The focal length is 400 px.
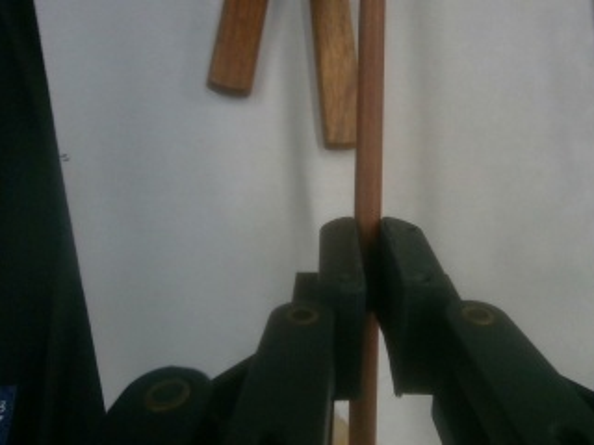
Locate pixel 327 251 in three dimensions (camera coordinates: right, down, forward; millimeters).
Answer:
(6, 6, 81)

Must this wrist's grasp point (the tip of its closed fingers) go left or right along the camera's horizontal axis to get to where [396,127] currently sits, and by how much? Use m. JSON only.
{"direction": "right", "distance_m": 0.021}

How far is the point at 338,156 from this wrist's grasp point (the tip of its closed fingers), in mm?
57

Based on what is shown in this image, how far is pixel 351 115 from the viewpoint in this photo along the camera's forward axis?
14.8 centimetres

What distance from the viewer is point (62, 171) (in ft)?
0.520

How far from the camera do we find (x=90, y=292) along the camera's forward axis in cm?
15.9

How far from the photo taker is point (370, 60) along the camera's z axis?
0.087 m

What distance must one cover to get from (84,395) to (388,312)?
193mm

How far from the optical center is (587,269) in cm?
16.0

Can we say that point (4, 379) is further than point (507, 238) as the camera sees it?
Yes

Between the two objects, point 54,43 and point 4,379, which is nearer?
point 54,43

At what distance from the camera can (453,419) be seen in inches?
2.42

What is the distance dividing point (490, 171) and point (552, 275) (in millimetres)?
51

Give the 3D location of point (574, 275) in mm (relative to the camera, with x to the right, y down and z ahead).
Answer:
(117, 22, 160)

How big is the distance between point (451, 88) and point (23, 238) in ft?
0.668

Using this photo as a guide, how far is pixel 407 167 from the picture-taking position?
0.520ft

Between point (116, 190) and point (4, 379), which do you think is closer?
point (116, 190)

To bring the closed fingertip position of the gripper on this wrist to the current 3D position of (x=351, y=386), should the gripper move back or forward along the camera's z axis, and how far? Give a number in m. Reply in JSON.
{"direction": "back", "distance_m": 0.039}

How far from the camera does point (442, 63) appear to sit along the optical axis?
0.158 m

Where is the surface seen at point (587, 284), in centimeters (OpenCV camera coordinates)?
(12.3, 2.6, 16.0)

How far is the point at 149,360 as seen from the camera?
0.160 meters

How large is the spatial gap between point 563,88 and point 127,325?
199 mm

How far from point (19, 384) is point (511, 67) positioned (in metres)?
0.263

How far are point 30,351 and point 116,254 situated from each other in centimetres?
8.8

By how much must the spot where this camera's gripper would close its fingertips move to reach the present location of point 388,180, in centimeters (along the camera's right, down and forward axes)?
(1.8, -2.3, 4.7)
